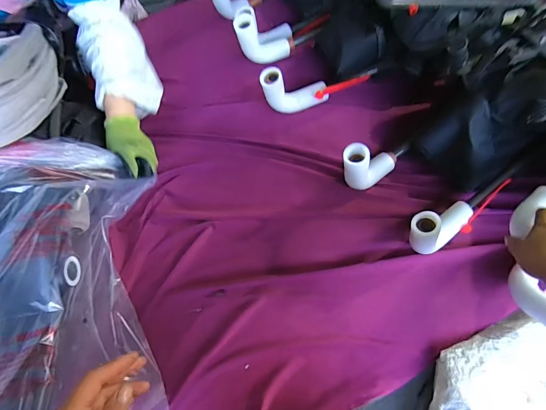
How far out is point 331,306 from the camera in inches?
26.39

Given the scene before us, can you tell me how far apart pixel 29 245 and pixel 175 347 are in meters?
0.31

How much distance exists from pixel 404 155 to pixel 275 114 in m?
0.35

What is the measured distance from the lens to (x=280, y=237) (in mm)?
776

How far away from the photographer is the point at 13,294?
537 mm

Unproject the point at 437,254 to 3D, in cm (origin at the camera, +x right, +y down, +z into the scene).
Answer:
(34.5, 10.5, 71.5)

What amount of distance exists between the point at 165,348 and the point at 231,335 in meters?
0.13

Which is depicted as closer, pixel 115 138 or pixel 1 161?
pixel 1 161

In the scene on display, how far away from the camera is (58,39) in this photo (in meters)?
0.71

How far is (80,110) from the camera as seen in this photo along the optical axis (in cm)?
72.5

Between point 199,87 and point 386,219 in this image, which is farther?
point 199,87

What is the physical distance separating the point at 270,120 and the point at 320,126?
0.454 feet

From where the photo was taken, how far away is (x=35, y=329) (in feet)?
1.73

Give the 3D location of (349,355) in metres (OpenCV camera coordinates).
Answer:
(0.143, 0.280, 0.634)

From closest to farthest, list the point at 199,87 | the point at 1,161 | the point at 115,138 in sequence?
1. the point at 1,161
2. the point at 115,138
3. the point at 199,87

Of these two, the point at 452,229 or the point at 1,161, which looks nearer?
the point at 1,161

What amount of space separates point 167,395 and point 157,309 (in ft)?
0.51

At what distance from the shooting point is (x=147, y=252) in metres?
0.77

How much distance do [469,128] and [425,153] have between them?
0.10 meters

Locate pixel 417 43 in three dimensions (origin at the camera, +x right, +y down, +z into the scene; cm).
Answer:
(34.6, -38.7, 81.5)

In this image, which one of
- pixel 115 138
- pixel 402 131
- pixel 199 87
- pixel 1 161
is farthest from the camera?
pixel 199 87

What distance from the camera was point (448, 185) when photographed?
74.8 centimetres

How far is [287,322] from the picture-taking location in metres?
0.67
